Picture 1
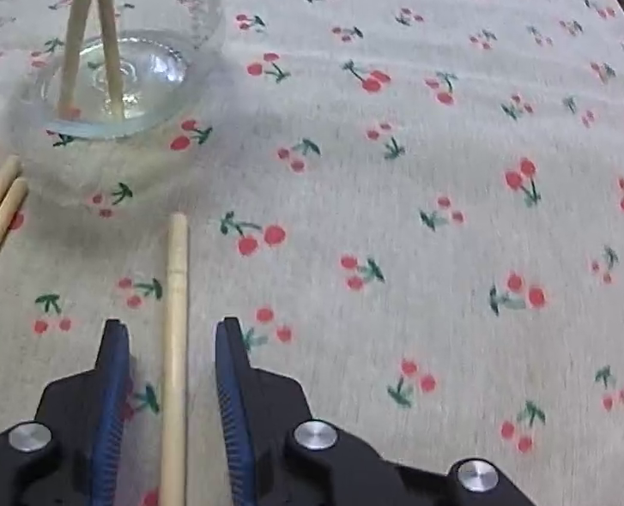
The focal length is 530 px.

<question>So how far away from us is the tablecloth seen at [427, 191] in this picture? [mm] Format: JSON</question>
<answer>{"value_mm": 162}</answer>
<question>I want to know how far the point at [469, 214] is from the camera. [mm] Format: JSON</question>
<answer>{"value_mm": 159}</answer>
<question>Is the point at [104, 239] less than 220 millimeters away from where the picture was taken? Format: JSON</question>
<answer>{"value": true}</answer>
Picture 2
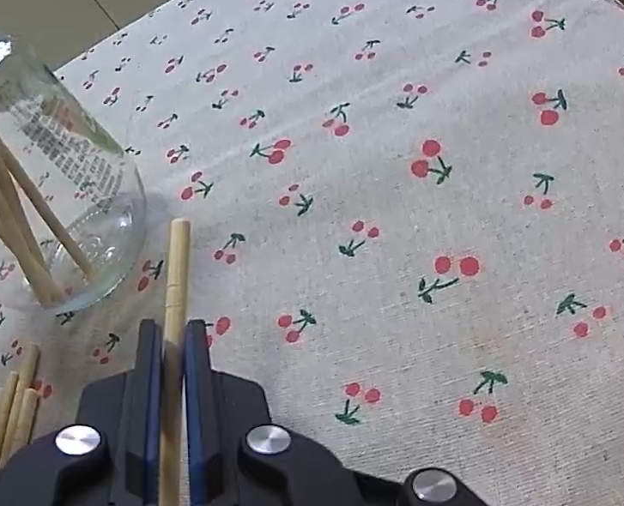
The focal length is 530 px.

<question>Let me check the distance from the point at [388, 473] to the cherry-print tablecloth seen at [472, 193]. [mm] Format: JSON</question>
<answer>{"value_mm": 85}</answer>
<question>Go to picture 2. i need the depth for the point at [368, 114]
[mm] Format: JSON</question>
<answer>{"value_mm": 196}</answer>
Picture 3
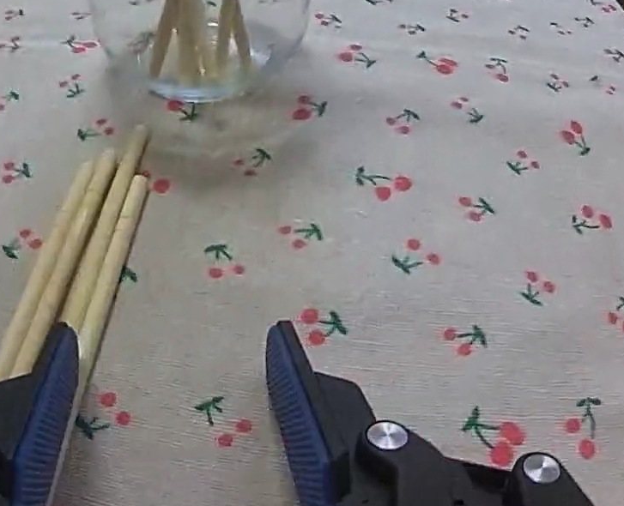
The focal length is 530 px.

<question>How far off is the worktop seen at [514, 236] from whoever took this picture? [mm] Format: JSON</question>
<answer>{"value_mm": 165}</answer>
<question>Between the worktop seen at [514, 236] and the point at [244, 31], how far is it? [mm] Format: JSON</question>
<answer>{"value_mm": 114}</answer>
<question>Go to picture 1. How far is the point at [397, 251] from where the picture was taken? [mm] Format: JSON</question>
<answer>{"value_mm": 150}</answer>
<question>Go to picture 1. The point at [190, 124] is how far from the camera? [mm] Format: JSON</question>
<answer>{"value_mm": 167}</answer>
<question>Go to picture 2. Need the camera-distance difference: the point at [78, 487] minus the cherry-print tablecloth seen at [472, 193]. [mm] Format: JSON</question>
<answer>{"value_mm": -87}</answer>
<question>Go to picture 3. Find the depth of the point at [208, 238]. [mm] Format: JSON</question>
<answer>{"value_mm": 153}</answer>
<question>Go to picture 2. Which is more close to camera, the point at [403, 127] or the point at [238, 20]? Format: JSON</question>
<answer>{"value": "point at [403, 127]"}</answer>
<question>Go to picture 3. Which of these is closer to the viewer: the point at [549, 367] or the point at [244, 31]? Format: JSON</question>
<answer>{"value": "point at [549, 367]"}</answer>
